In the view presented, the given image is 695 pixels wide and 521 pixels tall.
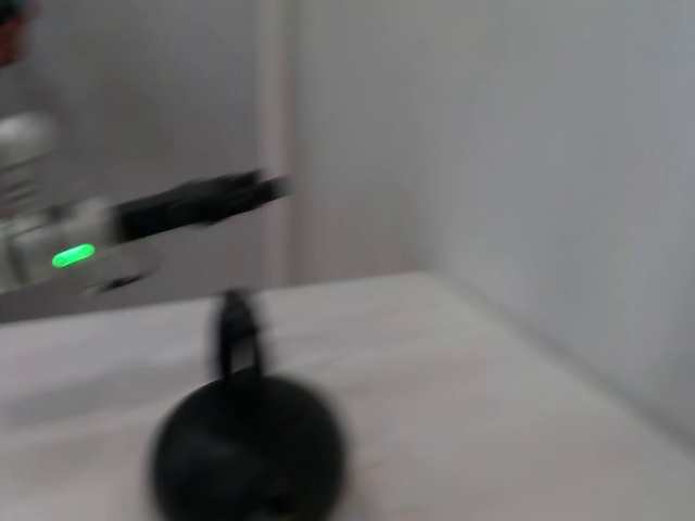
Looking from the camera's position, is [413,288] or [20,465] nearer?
[20,465]

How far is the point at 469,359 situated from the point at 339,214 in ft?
1.880

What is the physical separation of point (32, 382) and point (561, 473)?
1.626 ft

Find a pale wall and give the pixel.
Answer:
(520, 164)

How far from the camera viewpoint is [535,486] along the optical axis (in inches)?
19.10

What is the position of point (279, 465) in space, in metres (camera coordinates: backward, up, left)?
(-0.390, -0.120, 0.044)

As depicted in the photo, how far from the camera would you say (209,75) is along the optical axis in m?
1.451

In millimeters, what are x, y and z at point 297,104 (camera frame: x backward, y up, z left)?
(-1340, 321, 118)

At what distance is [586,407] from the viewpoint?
584 mm

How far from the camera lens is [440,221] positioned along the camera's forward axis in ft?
2.734

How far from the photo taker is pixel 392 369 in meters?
0.655

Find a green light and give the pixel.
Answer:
[71, 258]

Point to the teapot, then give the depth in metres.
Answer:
(249, 456), 0.387 metres

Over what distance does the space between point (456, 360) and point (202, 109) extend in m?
1.021

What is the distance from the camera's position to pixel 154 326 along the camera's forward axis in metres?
0.771

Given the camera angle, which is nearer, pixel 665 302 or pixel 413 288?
pixel 665 302

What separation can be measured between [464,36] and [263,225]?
3.084 ft

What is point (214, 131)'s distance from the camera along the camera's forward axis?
1505 millimetres

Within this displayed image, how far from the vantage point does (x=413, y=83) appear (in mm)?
856

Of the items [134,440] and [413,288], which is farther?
[413,288]
